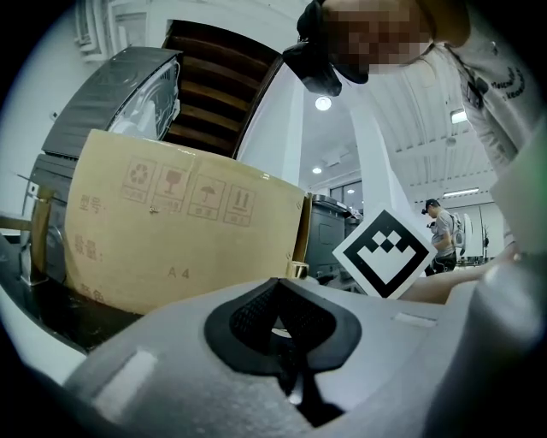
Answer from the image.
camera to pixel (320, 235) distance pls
Approx. 756 millimetres.
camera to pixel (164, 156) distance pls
Approx. 156 millimetres.
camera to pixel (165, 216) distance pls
Approx. 162 millimetres.
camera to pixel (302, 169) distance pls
Approx. 6403 millimetres.
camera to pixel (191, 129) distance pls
Approx. 1265 millimetres.
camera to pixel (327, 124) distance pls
Approx. 3921 millimetres.
